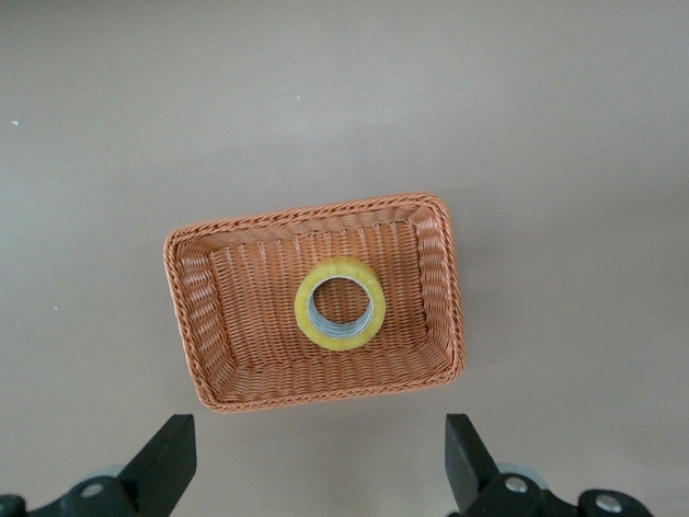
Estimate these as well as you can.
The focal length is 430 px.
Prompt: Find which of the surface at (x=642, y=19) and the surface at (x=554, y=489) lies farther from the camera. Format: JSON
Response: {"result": "surface at (x=554, y=489)"}

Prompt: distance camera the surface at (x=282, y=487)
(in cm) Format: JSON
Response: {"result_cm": 61.4}

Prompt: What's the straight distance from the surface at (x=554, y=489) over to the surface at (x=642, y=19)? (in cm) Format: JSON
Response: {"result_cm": 63.6}

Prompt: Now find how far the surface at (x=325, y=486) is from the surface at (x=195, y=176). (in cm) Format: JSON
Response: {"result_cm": 47.2}

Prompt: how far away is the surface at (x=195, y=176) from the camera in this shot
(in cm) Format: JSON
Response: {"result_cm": 54.5}

